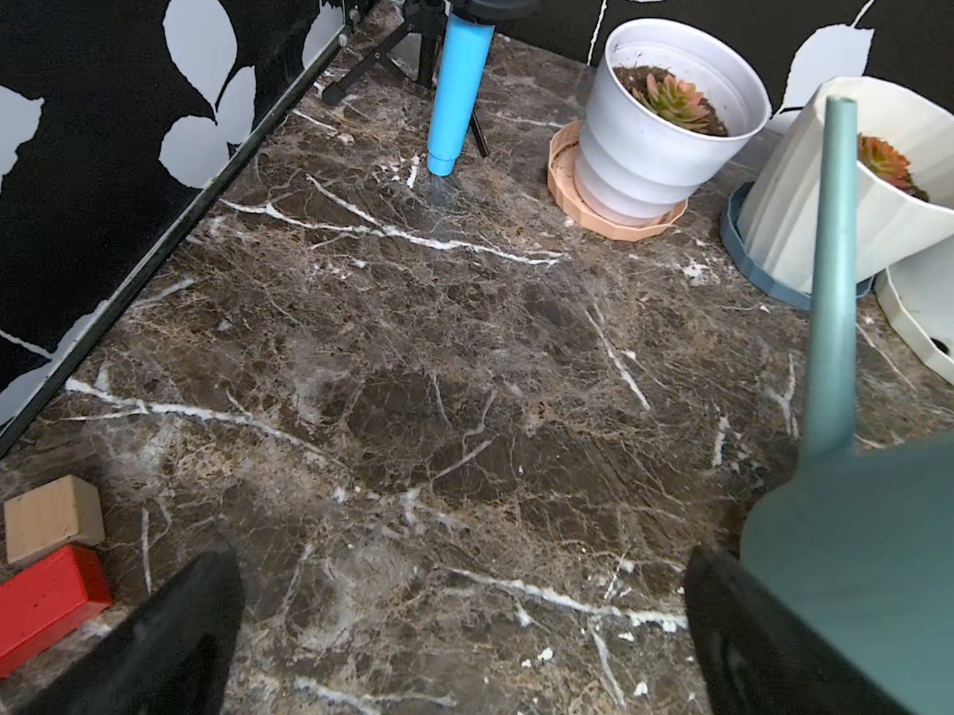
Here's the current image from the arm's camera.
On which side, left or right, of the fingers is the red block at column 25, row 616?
left

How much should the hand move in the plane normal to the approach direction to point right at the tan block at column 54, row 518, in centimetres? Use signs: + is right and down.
-20.2, 10.9

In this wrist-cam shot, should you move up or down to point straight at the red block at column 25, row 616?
down

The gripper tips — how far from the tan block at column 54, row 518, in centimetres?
25.2

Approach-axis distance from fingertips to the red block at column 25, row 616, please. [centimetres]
7.1

